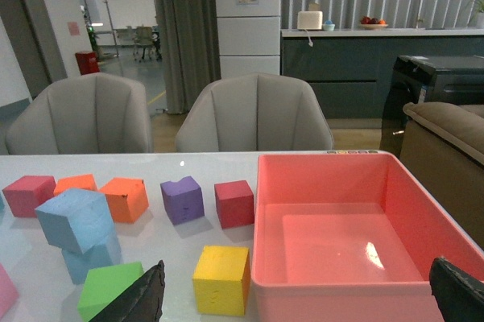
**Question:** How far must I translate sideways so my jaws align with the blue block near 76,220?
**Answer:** left: 23.9 centimetres

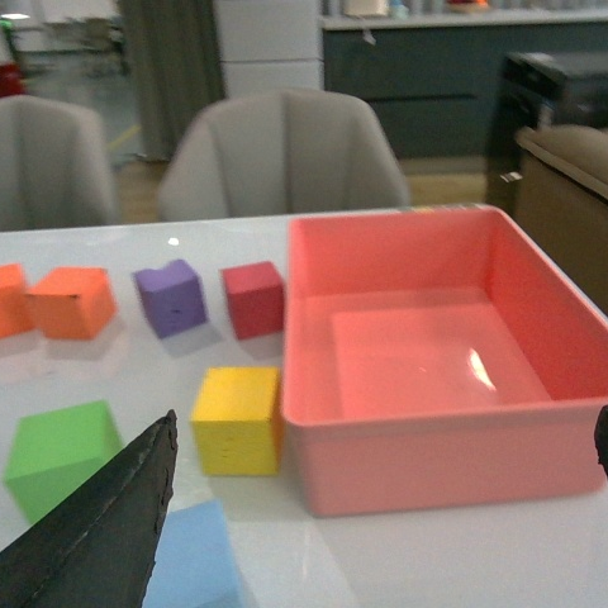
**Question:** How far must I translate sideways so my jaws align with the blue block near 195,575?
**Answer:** left: 8.0 centimetres

